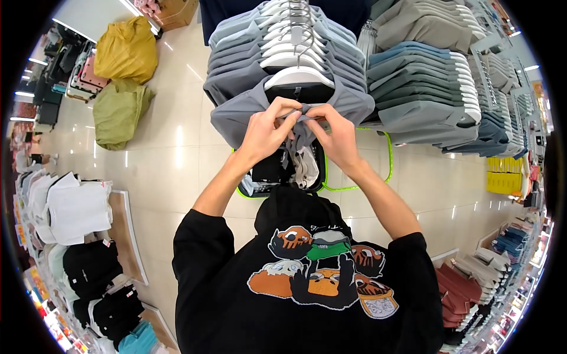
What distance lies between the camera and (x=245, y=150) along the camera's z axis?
334mm

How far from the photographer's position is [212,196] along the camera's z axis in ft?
1.115

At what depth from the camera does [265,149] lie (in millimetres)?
330

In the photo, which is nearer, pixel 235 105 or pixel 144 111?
pixel 235 105

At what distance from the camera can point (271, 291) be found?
23.8 centimetres

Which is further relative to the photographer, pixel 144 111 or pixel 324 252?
pixel 144 111

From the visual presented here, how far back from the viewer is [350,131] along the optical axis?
308 millimetres

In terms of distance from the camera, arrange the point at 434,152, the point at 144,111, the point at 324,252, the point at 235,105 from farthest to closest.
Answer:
the point at 434,152, the point at 144,111, the point at 235,105, the point at 324,252

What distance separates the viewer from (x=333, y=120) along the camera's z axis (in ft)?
0.968

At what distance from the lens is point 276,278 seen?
0.900 ft

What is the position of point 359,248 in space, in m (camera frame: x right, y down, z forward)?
(0.187, 0.172, 0.382)

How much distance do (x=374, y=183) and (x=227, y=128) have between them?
398mm

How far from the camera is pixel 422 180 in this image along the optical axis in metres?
1.585

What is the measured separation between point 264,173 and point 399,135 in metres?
0.878

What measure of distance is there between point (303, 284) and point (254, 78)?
0.400 meters

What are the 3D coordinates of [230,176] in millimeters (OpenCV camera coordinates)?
(-98, -1, 342)

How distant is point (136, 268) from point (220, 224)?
2217 mm

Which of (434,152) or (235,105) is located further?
(434,152)

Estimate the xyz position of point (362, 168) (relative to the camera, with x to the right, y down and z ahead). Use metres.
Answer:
(0.161, -0.016, 0.335)

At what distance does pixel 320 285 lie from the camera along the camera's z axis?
0.235 m

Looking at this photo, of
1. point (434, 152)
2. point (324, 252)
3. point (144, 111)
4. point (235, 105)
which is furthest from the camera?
point (434, 152)

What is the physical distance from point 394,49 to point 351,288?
72.1 centimetres

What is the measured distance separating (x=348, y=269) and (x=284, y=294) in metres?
0.112
